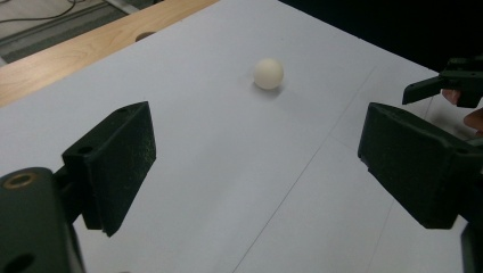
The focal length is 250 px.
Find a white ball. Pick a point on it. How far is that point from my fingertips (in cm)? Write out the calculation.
Where the fingertips would meet: pixel (252, 125), depth ~ 10.8 cm
White ball: pixel (269, 68), depth ~ 30.7 cm
Forward = object depth - fingertip depth = 30.7 - 10.8 = 19.9 cm
Right of the fingertips ~ 3.0 cm
Down from the fingertips ~ -8.0 cm
Total distance = sqrt(forward**2 + right**2 + down**2) = sqrt(19.9**2 + 3.0**2 + (-8.0)**2) = 21.7 cm
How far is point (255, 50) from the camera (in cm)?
38.8
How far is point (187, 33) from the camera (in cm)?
39.3
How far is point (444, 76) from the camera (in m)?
0.27
